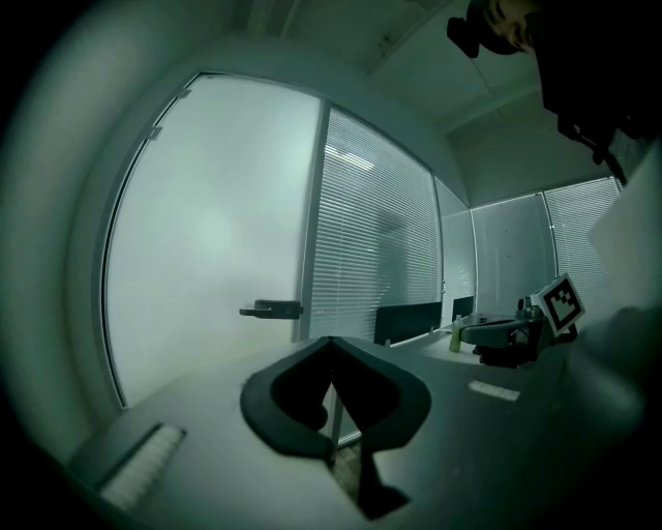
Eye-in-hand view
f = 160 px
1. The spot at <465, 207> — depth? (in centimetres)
The distance between the lens and the spot at <465, 207> is 174.7 cm.
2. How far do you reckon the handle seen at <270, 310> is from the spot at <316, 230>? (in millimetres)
The actual distance between the handle seen at <270, 310> and the spot at <316, 230> is close to 400 mm.
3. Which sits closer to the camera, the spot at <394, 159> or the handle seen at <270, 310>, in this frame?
Between the spot at <394, 159> and the handle seen at <270, 310>, the one more in the foreground is the handle seen at <270, 310>.
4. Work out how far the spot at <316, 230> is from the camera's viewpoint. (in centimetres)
The depth of the spot at <316, 230> is 71.6 cm.
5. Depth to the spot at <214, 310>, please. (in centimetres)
From the viewpoint of this photo, the spot at <214, 310> is 50.8 cm away.
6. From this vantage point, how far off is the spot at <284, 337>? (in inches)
Seen from the camera, the spot at <284, 337> lies at a depth of 24.6 in.
